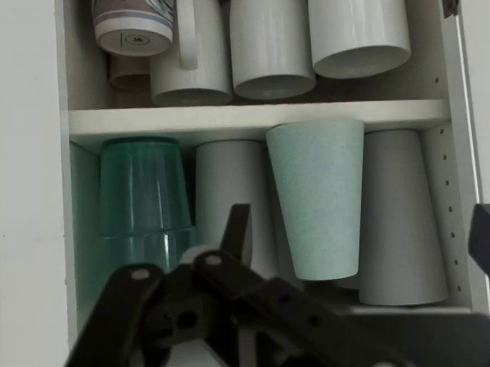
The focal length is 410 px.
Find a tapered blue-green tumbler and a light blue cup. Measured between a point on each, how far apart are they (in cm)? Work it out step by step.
Tapered blue-green tumbler: at (145, 217), depth ~ 32.8 cm
Light blue cup: at (316, 148), depth ~ 32.8 cm
Difference in the image plane ~ 14.8 cm
Depth difference = 32.8 - 32.8 = 0.0 cm
Distance = sqrt(difference in the image plane**2 + depth difference**2) = sqrt(14.8**2 + 0.0**2) = 14.8 cm
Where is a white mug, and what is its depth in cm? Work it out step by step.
Position in the image: (360, 43)
Opposite edges: (309, 24), (405, 17)
Size in pixels = sqrt((405 - 309)**2 + (24 - 17)**2) = 96 px
Actual size ~ 9.1 cm
Depth = focal length * actual size / size in pixels = 410 * 9.1 / 96 = 38.9 cm
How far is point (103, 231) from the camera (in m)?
0.333
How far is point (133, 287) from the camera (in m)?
0.102
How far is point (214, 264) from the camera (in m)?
0.113
